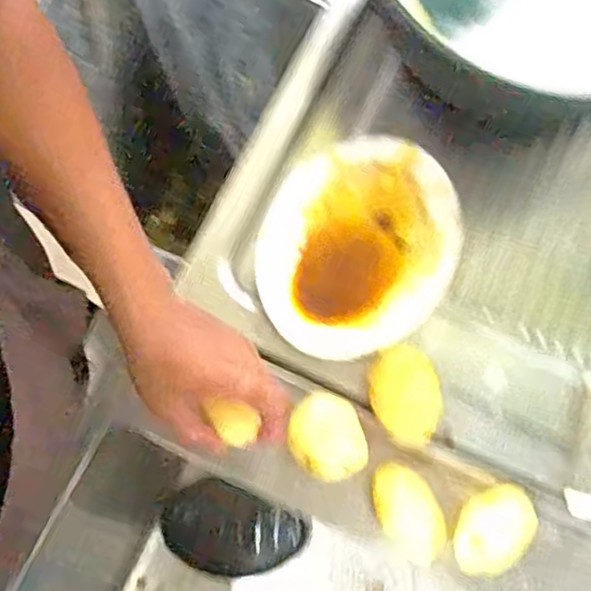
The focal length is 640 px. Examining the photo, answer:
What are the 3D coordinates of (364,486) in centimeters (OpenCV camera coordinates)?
(5.8, 16.0, 54.0)

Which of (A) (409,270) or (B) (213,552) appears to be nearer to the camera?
(A) (409,270)

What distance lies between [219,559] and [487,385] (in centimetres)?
62.1

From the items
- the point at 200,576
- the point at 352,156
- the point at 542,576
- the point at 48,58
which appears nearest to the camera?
the point at 48,58

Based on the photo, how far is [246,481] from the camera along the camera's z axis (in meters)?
0.560

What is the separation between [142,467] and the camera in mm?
1067

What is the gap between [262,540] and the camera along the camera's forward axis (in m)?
1.028

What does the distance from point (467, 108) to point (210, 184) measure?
2.006 ft

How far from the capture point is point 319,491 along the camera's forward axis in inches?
21.64

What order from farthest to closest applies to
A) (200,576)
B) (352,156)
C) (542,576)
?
1. (200,576)
2. (352,156)
3. (542,576)

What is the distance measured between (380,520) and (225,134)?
78.4 centimetres

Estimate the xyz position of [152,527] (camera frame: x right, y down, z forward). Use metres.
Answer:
(-0.230, 0.374, 1.038)

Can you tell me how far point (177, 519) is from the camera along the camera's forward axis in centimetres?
104.3

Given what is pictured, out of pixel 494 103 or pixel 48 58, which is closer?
pixel 48 58

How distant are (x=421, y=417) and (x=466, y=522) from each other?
9.2 centimetres

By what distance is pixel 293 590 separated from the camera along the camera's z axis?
1.061m

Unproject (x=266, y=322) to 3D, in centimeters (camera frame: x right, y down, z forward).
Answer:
(-2.7, 2.5, 59.3)

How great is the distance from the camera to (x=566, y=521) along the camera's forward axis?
0.547m

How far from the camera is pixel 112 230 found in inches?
18.69

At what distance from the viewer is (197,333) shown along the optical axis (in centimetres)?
48.2

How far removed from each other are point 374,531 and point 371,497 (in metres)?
0.029

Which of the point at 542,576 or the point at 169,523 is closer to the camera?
the point at 542,576

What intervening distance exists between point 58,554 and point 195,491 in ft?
0.747
